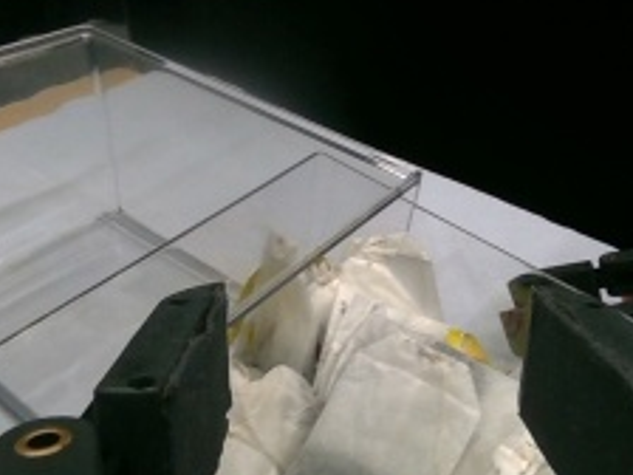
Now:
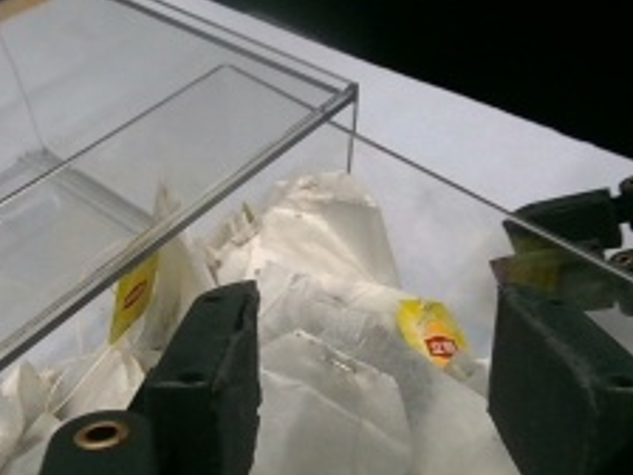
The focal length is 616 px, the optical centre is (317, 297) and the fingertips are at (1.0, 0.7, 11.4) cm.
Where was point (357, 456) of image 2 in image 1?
[441, 417]
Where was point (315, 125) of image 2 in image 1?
[392, 199]
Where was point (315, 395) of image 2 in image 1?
[409, 377]
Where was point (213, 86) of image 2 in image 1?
[311, 168]
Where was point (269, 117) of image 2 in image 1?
[358, 193]
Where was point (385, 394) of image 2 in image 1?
[460, 375]
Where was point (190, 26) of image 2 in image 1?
[282, 119]
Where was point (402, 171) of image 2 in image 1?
[448, 238]
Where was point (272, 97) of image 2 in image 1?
[358, 178]
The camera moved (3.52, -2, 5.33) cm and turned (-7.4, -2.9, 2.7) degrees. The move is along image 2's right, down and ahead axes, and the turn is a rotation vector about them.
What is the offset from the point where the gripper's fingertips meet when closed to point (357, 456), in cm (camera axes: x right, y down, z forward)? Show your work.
Same point in image 1: (441, 417)
Lens distortion: small
Corrected for the turn = (441, 417) rotated by (7.4, 2.9, -2.7) degrees = (475, 330)
Parallax in y = 330 - 456 = -126 px
Pixels from centre = 330 - 297 = 33 px
Depth = (focal length · move down - pixels from centre · move ahead) / parallax = (616 · (-2) - 33 · 5.33) / (-126) = (-1232 - 175.89) / (-126) = -1407.89 / (-126) = 11.2 cm
Right of the camera = (x - centre x) · depth / focal length = (357 - 317) · 11.2 / 616 = 0.7 cm
Down from the camera = (y - centre y) · depth / focal length = (456 - 297) · 11.2 / 616 = 2.9 cm
Offset = (right, down, depth) - fingertips = (0.7, 2.9, 11.2) - (1.0, 0.7, 11.4) = (-0.3, 2.2, -0.2) cm
Would the fingertips close on that exact spot? no
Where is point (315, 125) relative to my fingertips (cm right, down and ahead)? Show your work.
Same point in image 1: (392, 199)
Lens distortion: small
Corrected for the turn = (392, 199) rotated by (7.4, 2.9, -2.7) degrees = (420, 110)
Parallax in x = 420 - 315 = 105 px
Pixels from centre = 420 - 317 = 103 px
Depth = (focal length · move right - pixels from centre · move ahead) / parallax = (616 · 3.52 - 103 · 5.33) / 105 = (2168.32 - 548.99) / 105 = 1619.33 / 105 = 15.4 cm
Right of the camera = (x - centre x) · depth / focal length = (315 - 317) · 15.4 / 616 = -0.1 cm
Down from the camera = (y - centre y) · depth / focal length = (125 - 297) · 15.4 / 616 = -4.3 cm
Offset = (right, down, depth) - fingertips = (-0.1, -4.3, 15.4) - (1.0, 0.7, 11.4) = (-1.1, -5.0, 4.0) cm
Would the fingertips close on that exact spot? no
